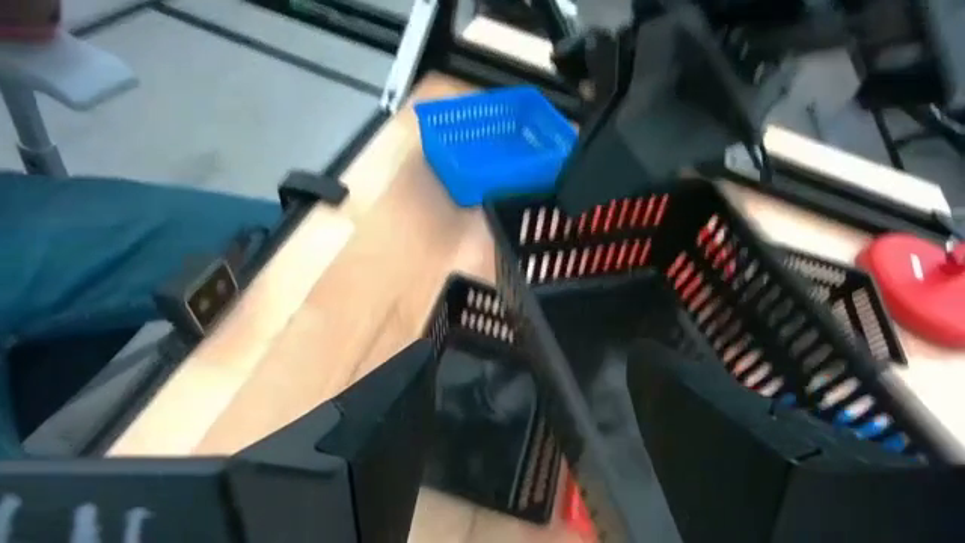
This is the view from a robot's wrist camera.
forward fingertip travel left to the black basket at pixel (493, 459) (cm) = 17.6
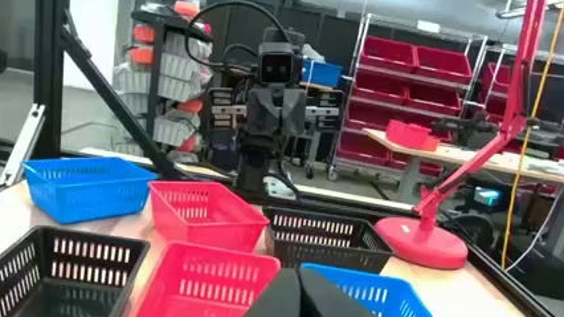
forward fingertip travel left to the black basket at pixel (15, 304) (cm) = 21.2
